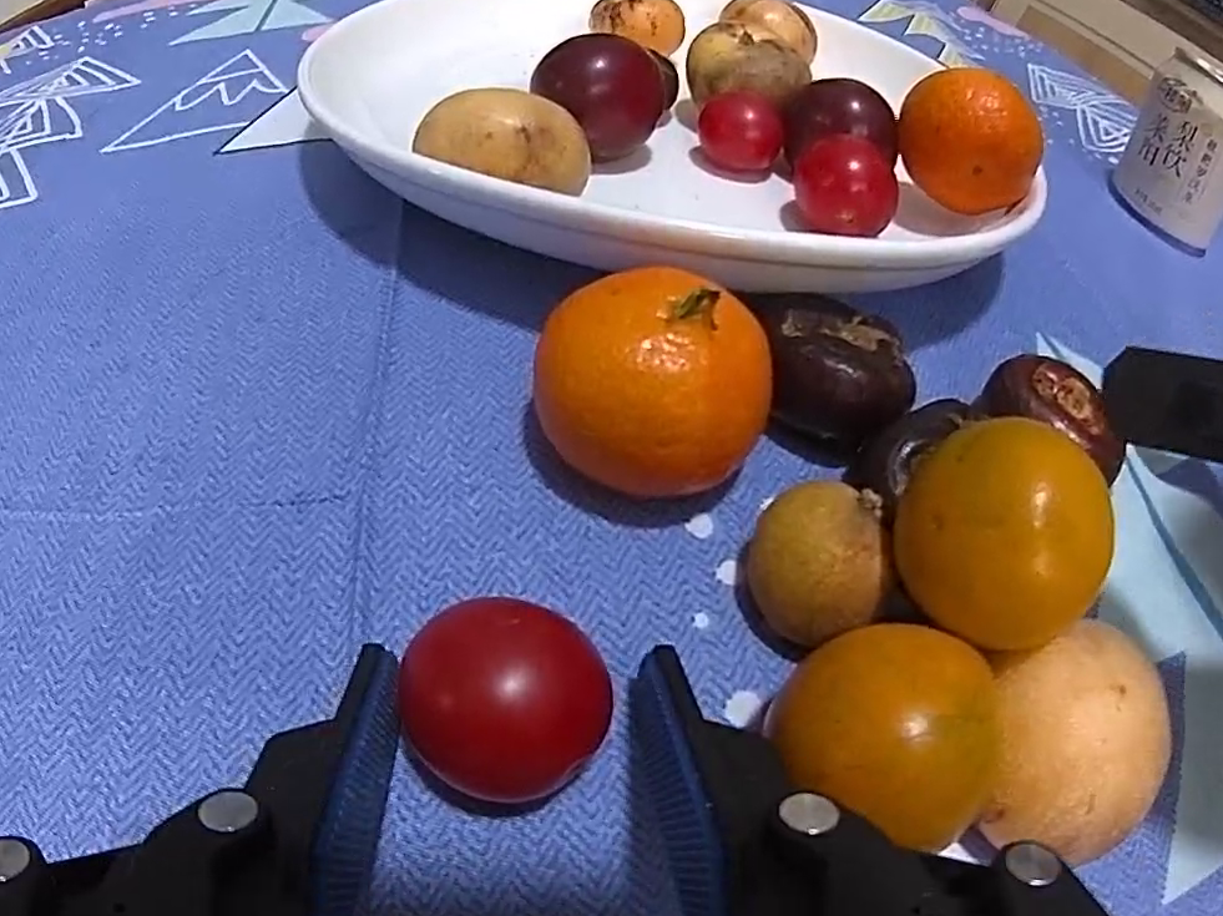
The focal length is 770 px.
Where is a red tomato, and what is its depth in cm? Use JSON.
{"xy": [504, 698], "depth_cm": 10.0}
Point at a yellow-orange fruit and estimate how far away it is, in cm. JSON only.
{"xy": [887, 752], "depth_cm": 8.8}
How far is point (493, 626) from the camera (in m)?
0.11
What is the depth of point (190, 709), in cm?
12.1
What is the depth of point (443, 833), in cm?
11.1
